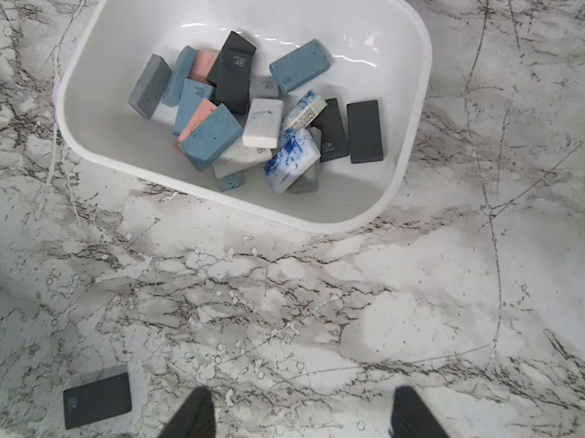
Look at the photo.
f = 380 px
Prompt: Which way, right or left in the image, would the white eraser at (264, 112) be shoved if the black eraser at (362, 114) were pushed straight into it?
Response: left

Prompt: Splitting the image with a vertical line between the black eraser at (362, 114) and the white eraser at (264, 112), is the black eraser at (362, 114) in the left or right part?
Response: right

